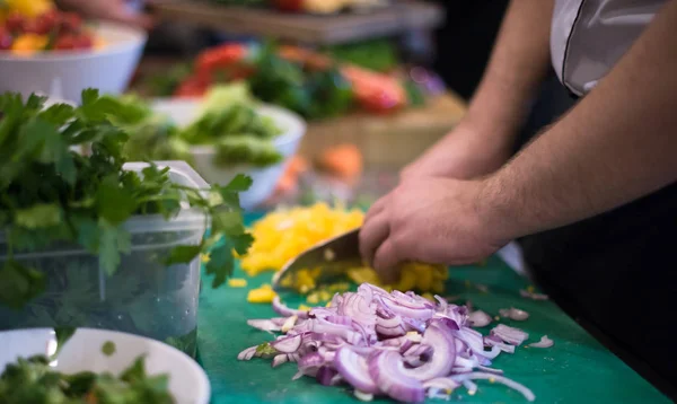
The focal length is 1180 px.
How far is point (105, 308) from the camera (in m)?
0.928
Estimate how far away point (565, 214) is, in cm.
97.2
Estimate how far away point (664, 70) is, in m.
0.894
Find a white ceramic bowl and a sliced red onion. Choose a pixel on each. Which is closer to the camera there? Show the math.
White ceramic bowl: pixel (227, 174), depth ≈ 138.7 cm
Sliced red onion: pixel (438, 354), depth ≈ 95.0 cm
Comparison: 95.0 < 138.7
Answer: sliced red onion
